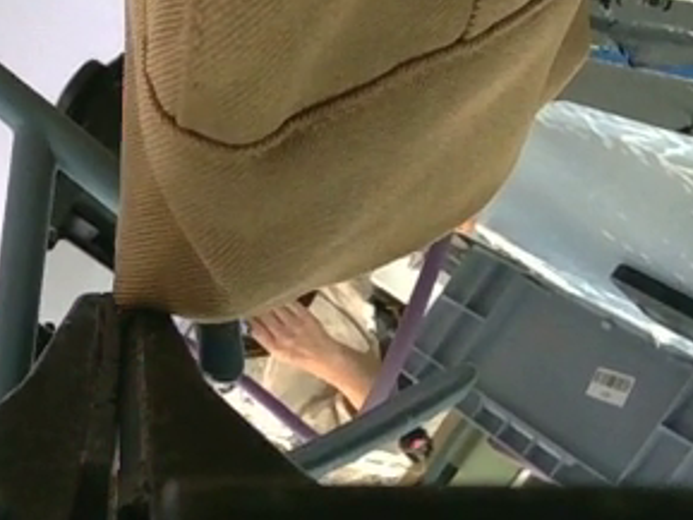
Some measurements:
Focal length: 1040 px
1. I'd like the distance from the camera to pixel (65, 53). I need it in cm.
72.1 cm
2. For this image, is pixel (605, 238) less than 40 cm away from the camera?
No
3. I'm trying to tell which is farther from the camera, pixel (425, 94) or pixel (85, 514).
Pixel (425, 94)
4. Is pixel (20, 466) more distant from the camera than 4 cm?
Yes
5. Which of these is closer to the viewer: pixel (444, 334) or pixel (545, 161)?
Pixel (545, 161)
